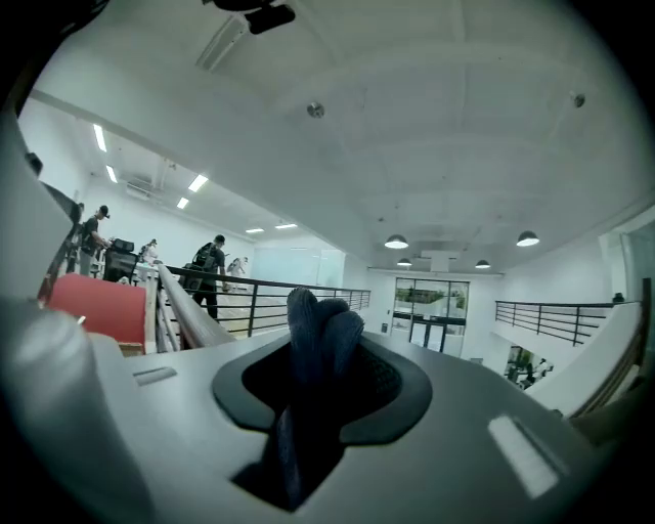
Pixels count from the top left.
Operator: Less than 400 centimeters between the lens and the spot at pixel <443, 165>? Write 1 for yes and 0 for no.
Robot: 1
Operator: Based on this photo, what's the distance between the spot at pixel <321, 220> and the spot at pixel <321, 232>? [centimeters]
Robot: 25.5 centimeters or so.
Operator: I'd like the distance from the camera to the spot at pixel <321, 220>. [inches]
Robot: It's roughly 123.7 inches from the lens.
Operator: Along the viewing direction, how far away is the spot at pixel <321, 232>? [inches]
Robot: It's about 125.4 inches away.
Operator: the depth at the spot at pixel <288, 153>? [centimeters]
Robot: The depth is 219.9 centimeters.
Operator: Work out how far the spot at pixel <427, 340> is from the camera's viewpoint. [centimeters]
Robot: Depth: 552.3 centimeters.
